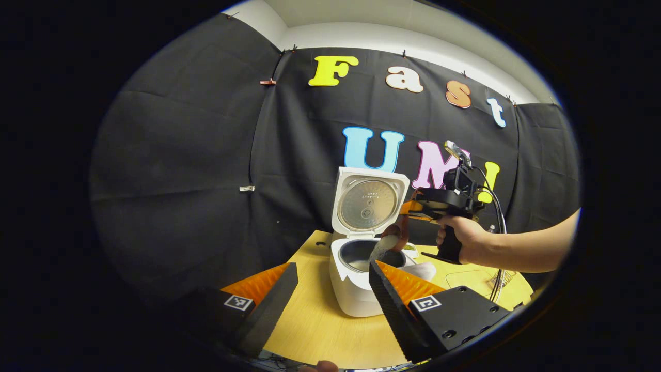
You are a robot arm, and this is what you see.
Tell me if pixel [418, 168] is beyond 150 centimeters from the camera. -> Nope.
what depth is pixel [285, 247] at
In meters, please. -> 0.998 meters.
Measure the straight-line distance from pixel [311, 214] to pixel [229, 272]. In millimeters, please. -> 650 millimeters.
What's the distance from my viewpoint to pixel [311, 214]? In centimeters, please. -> 95.2 centimeters.
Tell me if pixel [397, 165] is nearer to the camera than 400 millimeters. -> Nope.
